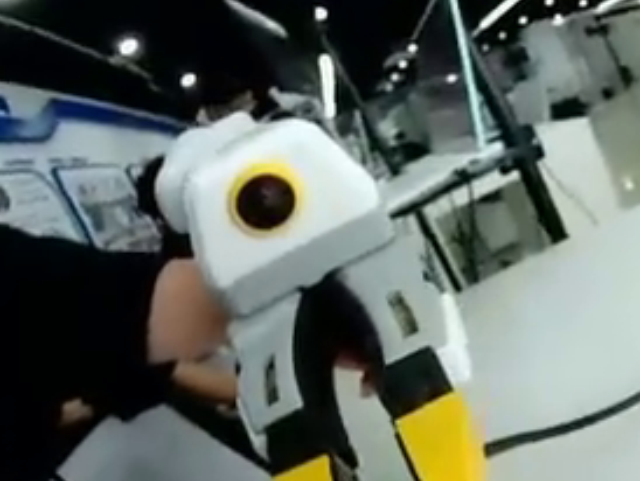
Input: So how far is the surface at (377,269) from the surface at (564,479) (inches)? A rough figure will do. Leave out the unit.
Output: 7
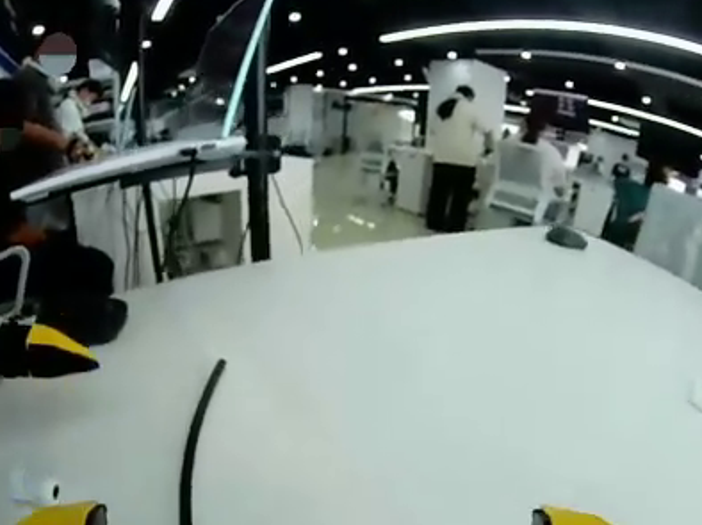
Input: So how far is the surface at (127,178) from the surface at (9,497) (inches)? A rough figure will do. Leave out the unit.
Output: 13
